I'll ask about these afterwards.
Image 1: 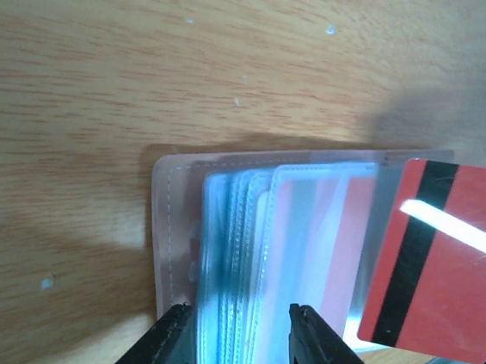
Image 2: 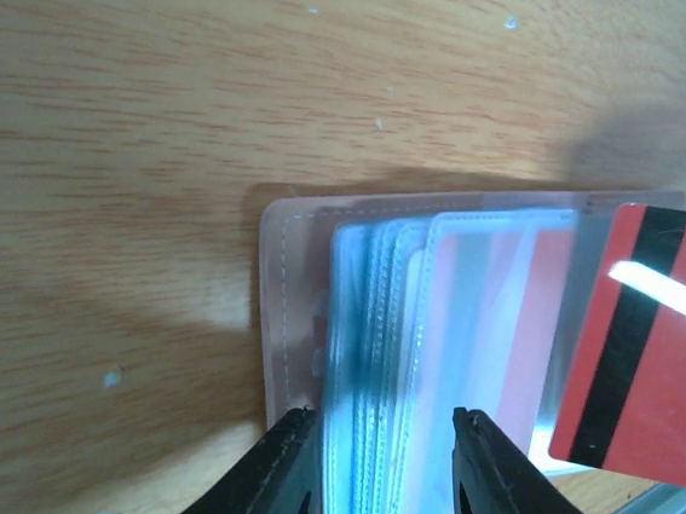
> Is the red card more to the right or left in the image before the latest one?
right
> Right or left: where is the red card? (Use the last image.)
right
